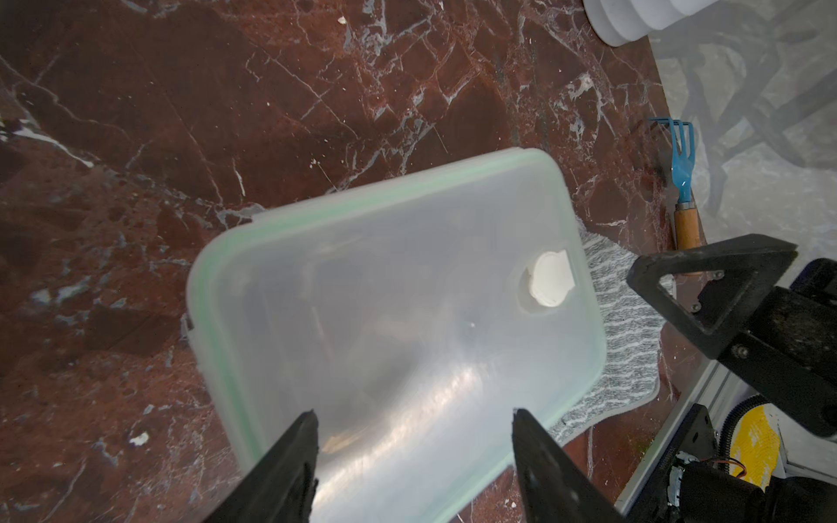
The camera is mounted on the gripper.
Prompt: How far ahead of the fingertips is the grey striped cloth @ (626,387), measured along the gripper's pointing direction, in centimeters? Number only.
Response: 14.8

Prompt: With respect to the gripper, is the grey striped cloth @ (626,387) located on the left or on the right?
Response: right

